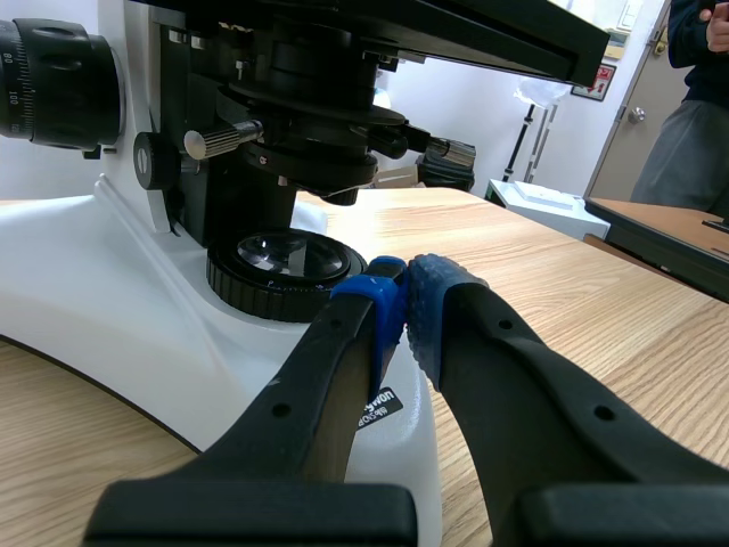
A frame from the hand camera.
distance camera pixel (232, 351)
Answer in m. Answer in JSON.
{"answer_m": 0.152}
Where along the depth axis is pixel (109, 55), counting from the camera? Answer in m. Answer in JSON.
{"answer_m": 0.194}
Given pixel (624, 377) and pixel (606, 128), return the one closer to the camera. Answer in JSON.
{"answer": "pixel (624, 377)"}
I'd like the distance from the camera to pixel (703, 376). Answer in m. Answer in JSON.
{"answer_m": 0.343}
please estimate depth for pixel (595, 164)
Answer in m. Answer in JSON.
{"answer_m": 2.884}
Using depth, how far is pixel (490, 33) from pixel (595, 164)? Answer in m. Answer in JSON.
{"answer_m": 3.198}
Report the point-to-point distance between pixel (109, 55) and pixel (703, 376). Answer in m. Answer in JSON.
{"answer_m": 0.437}
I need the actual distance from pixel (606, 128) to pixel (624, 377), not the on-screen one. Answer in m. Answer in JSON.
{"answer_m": 2.978}
